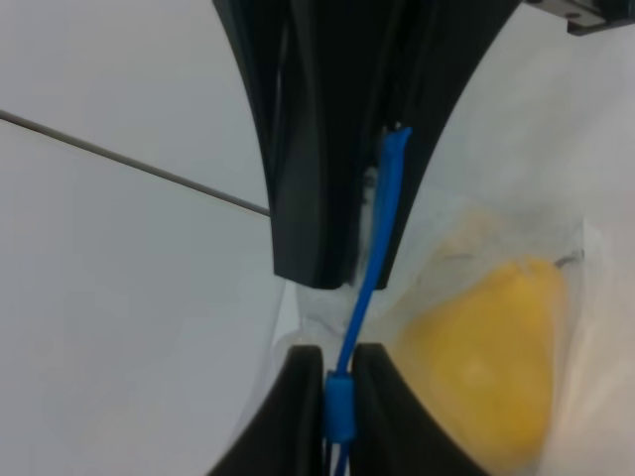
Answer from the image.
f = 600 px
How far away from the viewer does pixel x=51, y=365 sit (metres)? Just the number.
0.406
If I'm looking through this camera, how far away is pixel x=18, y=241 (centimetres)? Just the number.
42.4
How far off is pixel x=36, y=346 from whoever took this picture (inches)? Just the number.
16.1
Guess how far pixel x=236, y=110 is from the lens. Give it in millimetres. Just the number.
497
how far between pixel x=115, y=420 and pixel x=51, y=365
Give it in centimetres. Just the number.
5.7
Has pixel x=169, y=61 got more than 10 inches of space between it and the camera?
yep
